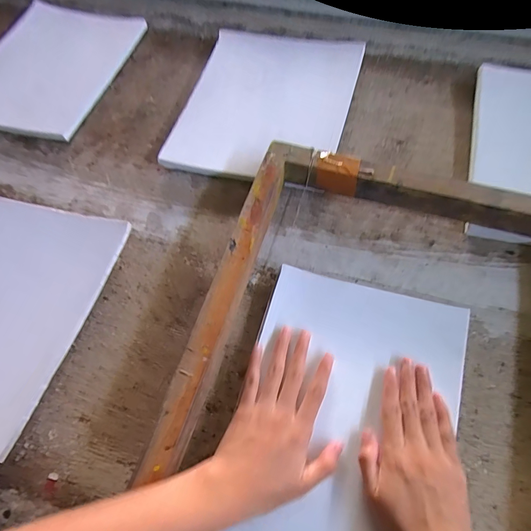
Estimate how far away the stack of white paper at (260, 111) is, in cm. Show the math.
Edges: (159, 161), (364, 43)
Real size ≈ 34.8 cm
Size in the image = √((364 − 159)² + (161 − 43)²) = 237 px
Focal length ≈ 380 px
Distance from the camera = focal length × real size / size in the image = 380 × 34.8 / 237 = 55.8 cm
